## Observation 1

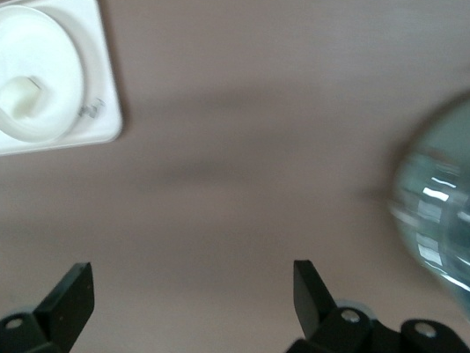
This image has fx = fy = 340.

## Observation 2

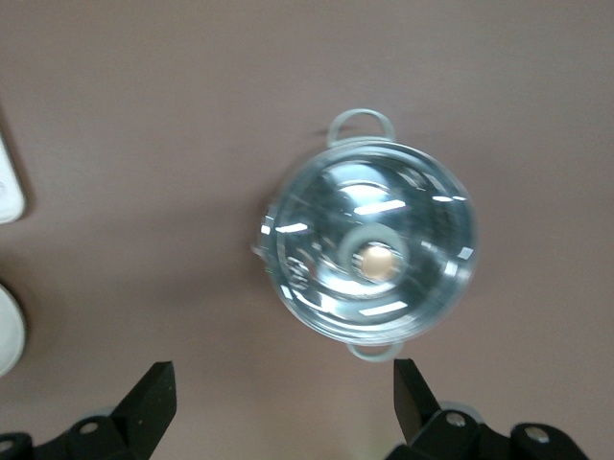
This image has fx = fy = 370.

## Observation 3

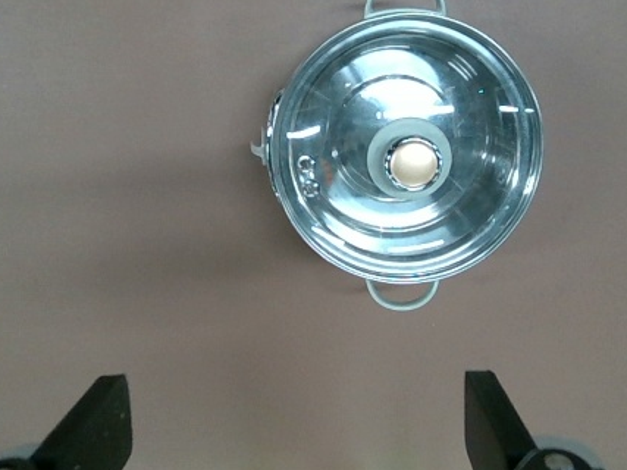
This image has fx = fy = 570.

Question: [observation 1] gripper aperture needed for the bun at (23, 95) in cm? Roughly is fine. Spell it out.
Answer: six centimetres

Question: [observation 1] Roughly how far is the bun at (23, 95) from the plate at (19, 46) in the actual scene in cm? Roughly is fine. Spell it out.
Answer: seven centimetres

